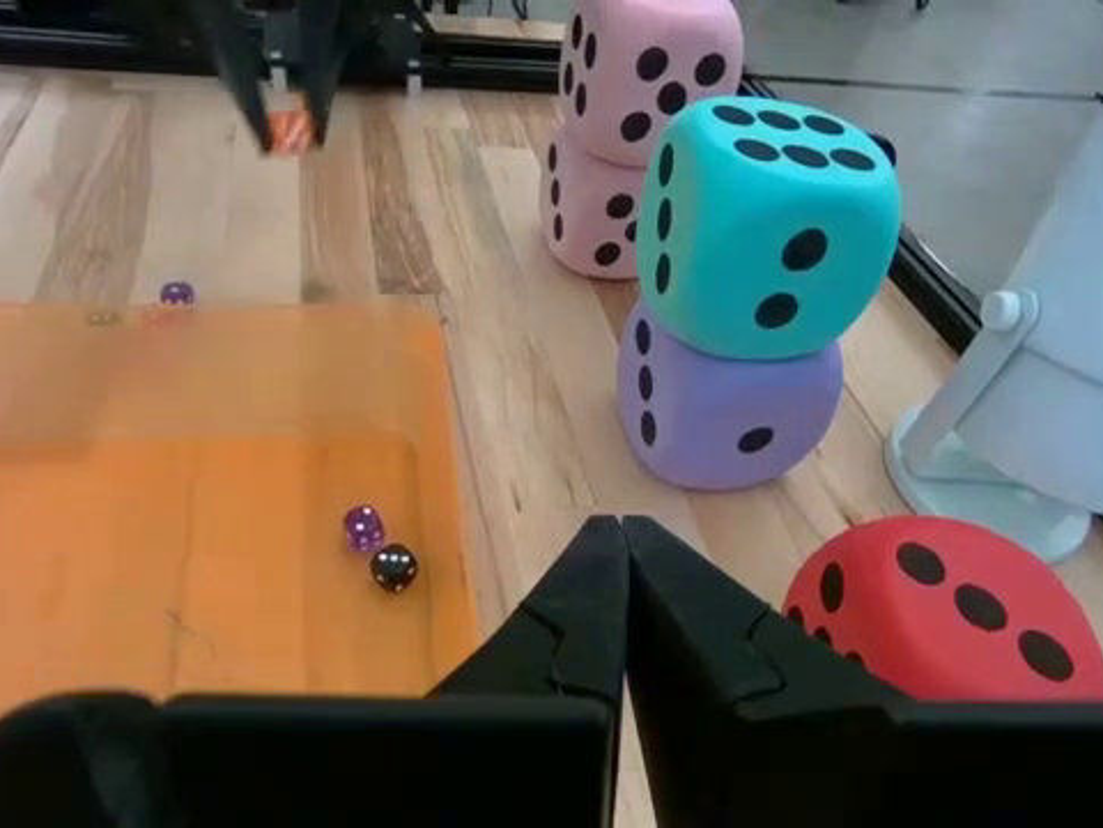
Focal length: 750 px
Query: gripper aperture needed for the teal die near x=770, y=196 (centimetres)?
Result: I'd say 9.9cm.
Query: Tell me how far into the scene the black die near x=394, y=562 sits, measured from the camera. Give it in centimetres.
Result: The black die near x=394, y=562 sits about 29.6cm away.
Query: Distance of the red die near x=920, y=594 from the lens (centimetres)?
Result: I'd say 24.1cm.
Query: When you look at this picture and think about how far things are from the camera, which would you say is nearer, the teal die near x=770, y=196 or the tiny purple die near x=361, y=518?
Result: The teal die is nearer the lens.
